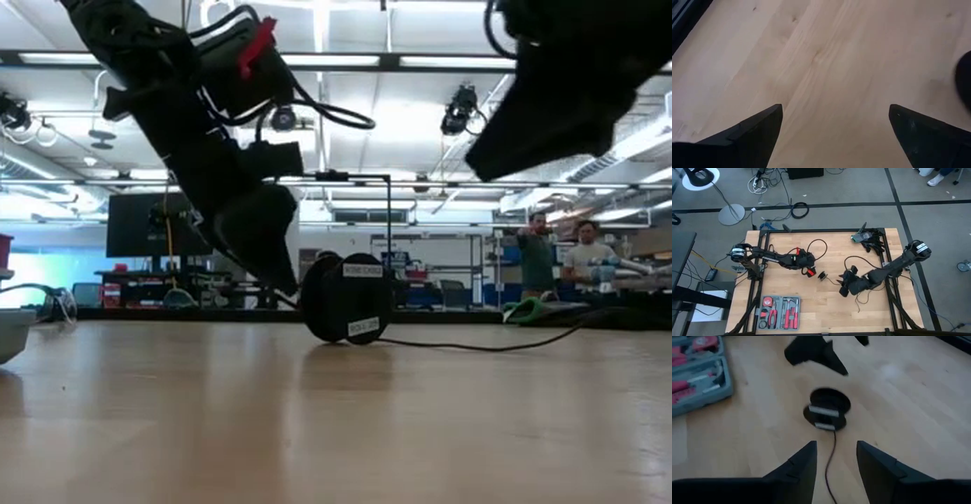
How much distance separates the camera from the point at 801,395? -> Its depth is about 30.9 cm.
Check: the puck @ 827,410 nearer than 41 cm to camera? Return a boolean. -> true
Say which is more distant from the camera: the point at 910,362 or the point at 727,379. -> My answer is the point at 910,362.
